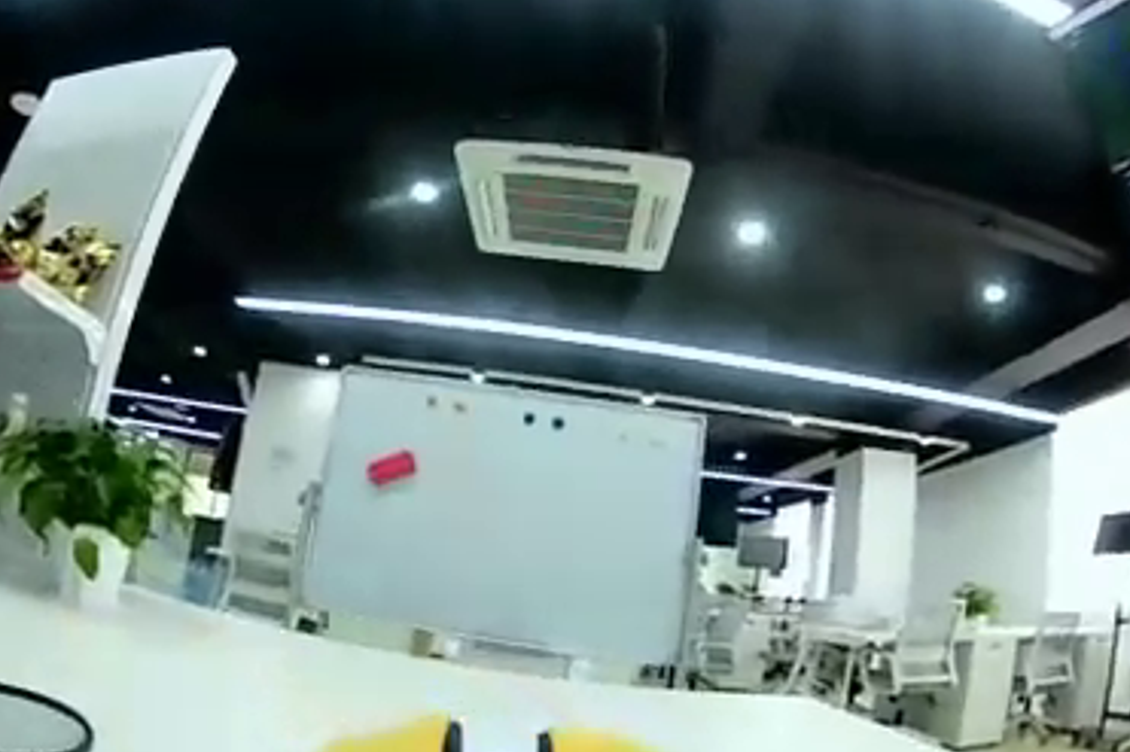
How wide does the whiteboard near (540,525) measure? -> Approximately 57.1 centimeters
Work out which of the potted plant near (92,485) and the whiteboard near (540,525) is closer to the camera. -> The potted plant
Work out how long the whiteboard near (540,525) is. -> Approximately 87.7 centimeters
